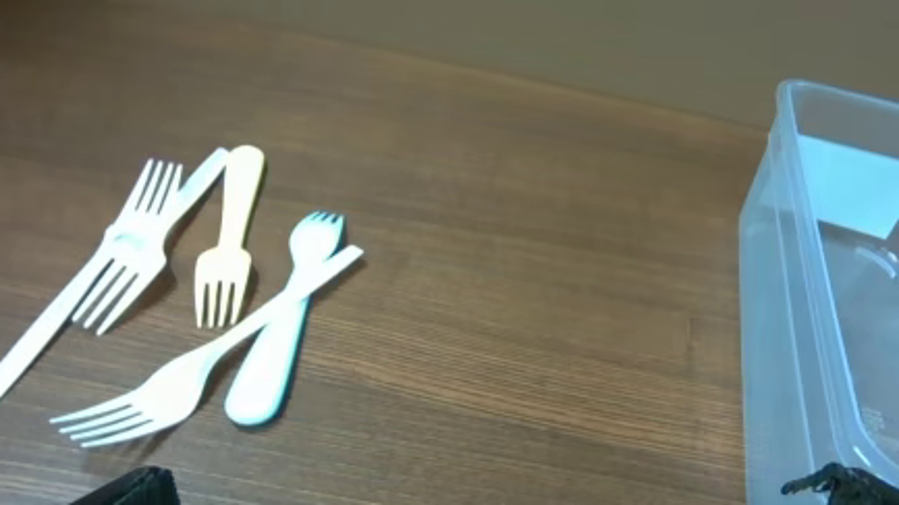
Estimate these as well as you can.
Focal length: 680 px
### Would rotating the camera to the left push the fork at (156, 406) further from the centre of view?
no

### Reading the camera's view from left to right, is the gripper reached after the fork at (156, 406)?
yes

